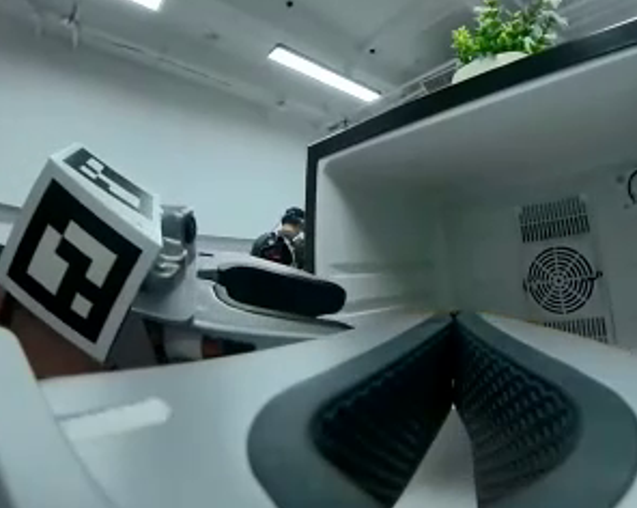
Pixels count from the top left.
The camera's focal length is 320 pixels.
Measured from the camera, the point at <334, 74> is 2737 mm away.
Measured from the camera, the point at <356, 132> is 311 mm away.
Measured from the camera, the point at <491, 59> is 269 mm away.
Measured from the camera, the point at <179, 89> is 3473 mm away.
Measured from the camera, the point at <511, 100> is 185 mm away.
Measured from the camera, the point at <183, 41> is 3087 mm away.
